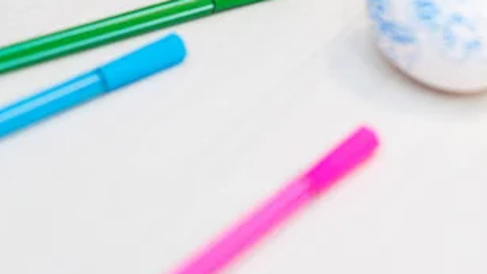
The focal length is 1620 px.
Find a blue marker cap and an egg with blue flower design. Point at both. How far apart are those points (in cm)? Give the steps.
Blue marker cap: pixel (142, 62), depth ≈ 48.9 cm
Egg with blue flower design: pixel (446, 11), depth ≈ 46.7 cm
Offset in the image plane ≈ 9.2 cm
Depth offset = 48.9 − 46.7 = 2.2 cm
Straight-line distance = √(offset in the image plane² + depth offset²) = √(9.2² + 2.2²) = 9.5 cm
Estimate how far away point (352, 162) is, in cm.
45.7
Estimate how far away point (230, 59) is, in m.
0.499
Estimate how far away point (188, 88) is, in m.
0.487
